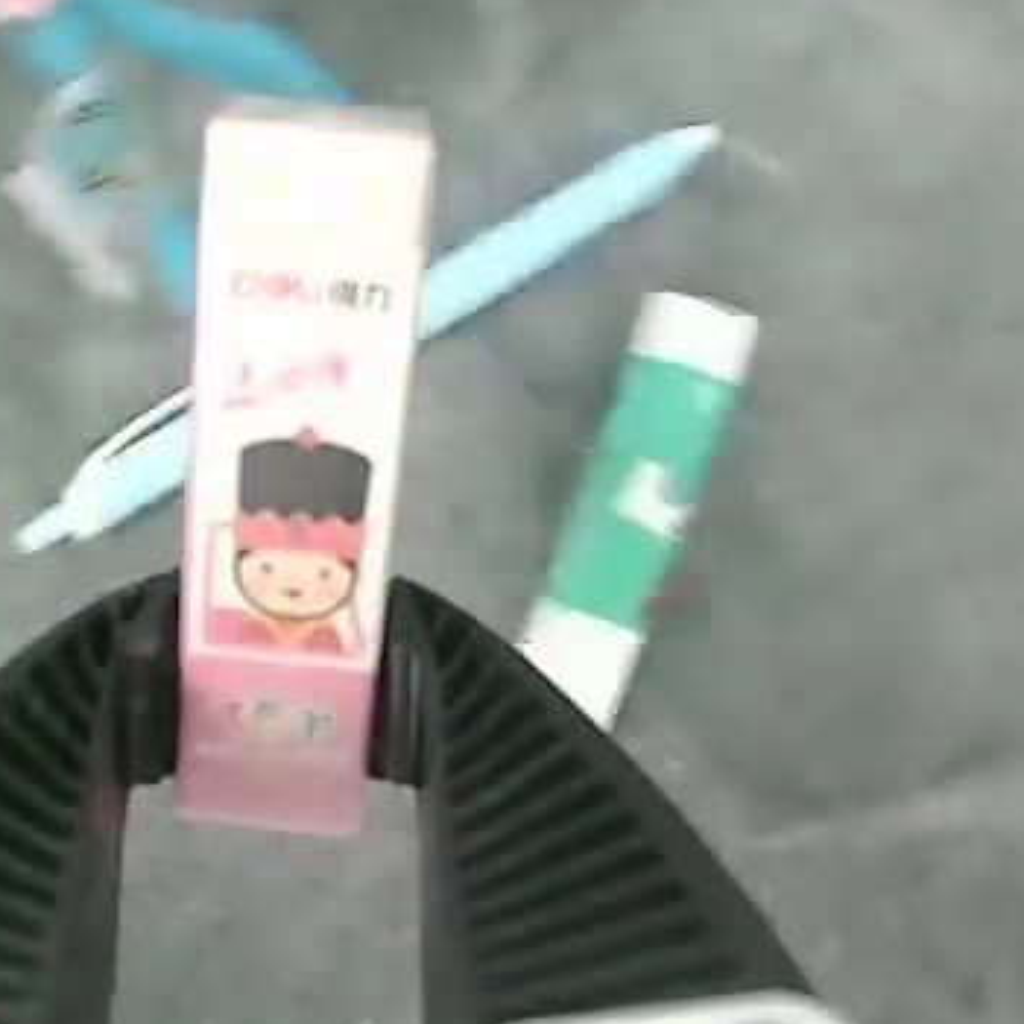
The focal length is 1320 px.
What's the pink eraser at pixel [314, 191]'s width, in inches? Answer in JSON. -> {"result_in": 0.7}
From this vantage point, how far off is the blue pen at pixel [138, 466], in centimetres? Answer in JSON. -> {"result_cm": 23.7}
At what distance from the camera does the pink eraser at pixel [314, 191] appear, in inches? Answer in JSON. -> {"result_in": 4.0}
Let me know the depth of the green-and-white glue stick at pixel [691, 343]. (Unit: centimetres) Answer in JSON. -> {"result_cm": 23.5}
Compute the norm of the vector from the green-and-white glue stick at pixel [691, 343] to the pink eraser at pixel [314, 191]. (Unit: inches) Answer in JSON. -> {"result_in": 5.7}
